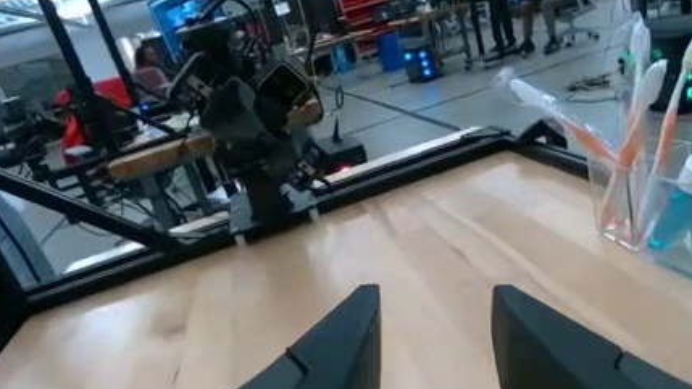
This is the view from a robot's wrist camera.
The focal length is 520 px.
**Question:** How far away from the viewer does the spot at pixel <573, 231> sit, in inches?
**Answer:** Somewhere near 19.4 in.

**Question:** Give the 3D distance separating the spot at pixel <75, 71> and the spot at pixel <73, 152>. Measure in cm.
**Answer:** Best guess: 31.2 cm.

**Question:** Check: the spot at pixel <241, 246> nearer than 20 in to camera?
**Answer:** Nope.

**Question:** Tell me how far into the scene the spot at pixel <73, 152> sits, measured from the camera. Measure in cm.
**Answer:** 210.5 cm or so.

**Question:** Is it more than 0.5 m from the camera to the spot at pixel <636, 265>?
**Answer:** Nope.

